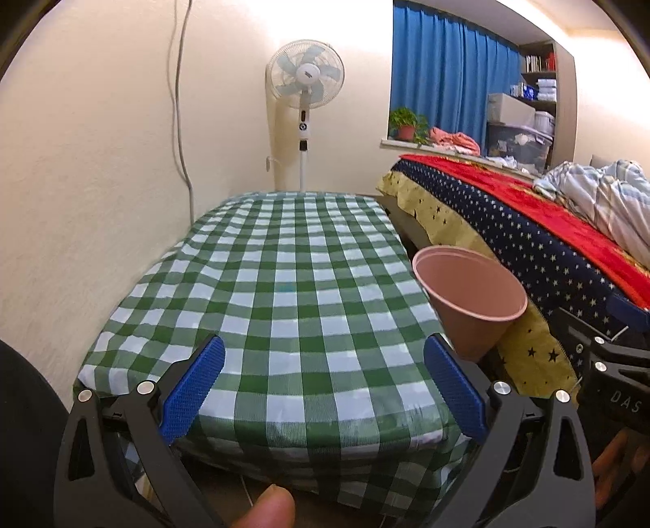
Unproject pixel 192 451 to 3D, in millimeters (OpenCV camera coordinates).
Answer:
(-136, 191, 176)

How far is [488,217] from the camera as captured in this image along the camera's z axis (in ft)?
1.662

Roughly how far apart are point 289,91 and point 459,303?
1324 millimetres

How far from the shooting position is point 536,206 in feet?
1.408

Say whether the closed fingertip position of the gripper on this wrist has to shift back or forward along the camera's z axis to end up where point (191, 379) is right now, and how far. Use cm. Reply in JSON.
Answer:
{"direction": "back", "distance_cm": 5.5}

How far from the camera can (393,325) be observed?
0.966 feet

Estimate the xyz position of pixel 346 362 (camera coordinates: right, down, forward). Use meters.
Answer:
(0.023, 0.100, 0.246)

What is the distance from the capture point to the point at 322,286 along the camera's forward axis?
36.8 cm

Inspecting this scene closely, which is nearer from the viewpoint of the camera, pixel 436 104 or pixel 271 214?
pixel 271 214

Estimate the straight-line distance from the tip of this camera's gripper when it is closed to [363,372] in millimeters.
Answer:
130

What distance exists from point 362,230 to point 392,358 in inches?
13.33

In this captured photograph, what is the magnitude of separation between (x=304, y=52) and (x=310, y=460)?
1.551m

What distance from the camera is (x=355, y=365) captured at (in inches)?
9.45

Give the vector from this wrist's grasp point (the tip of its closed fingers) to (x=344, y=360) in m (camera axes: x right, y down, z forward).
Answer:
(0.020, 0.064, 0.118)

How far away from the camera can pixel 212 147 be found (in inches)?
23.33

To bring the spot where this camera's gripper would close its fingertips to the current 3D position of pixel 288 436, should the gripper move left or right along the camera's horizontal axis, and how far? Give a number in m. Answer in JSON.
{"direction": "left", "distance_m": 0.030}

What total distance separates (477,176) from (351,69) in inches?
48.30

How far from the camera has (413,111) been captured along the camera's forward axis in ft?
6.447

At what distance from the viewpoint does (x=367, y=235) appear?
520 millimetres

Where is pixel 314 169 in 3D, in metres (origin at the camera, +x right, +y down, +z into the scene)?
(-0.073, -0.669, 1.662)

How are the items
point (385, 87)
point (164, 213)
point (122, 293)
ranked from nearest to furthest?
1. point (122, 293)
2. point (164, 213)
3. point (385, 87)

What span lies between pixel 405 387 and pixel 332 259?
26.6 cm

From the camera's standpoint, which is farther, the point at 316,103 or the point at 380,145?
the point at 380,145

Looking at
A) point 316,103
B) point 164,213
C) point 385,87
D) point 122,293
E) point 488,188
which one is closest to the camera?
point 122,293

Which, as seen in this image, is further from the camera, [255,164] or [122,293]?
[255,164]

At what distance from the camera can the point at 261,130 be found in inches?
44.87

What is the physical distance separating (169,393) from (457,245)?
70.9 cm
